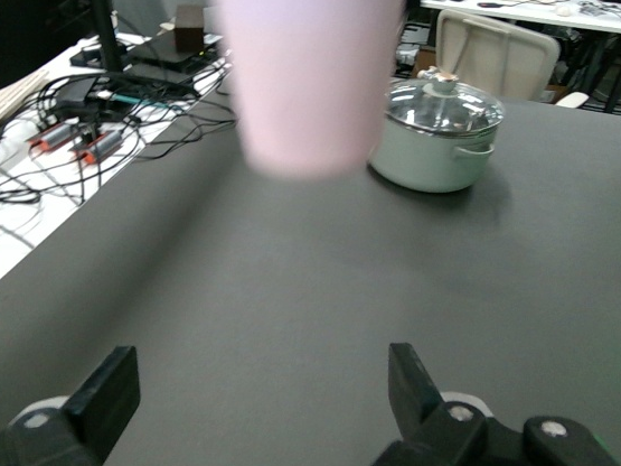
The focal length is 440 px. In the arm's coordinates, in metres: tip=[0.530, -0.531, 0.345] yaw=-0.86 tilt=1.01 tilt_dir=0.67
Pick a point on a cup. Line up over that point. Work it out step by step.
Cup: at (304, 58)
Where the gripper would land: below the image
Error right in the image ≈ 0.013 m
Error up in the image ≈ 0.088 m
Image right, in the arm's axes = (cos(yaw), sin(yaw)) = (cos(-0.86), sin(-0.86)) = (0.652, -0.758)
Image up, in the arm's axes = (-sin(yaw), cos(yaw)) = (0.758, 0.652)
Move = error right · image right + error up · image up = 0.013 · (0.652, -0.758) + 0.088 · (0.758, 0.652) = (0.075, 0.048) m
New position = tip + move = (0.530, -0.531) + (0.075, 0.048) = (0.605, -0.483) m
Distance to move = √(0.075² + 0.048²) = 0.089 m
Lined up to begin with (within 0.02 m)? 0.089 ≥ 0.02, so no
